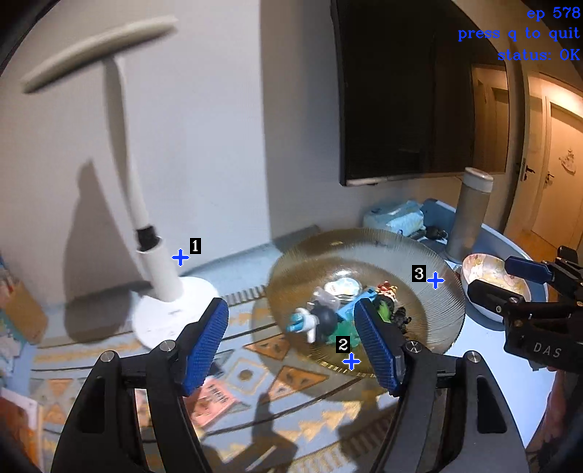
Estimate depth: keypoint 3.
approximately 29.5 cm
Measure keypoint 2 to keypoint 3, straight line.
approximately 18.4 cm
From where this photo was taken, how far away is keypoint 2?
approximately 24.5 cm
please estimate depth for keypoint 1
approximately 38.2 cm
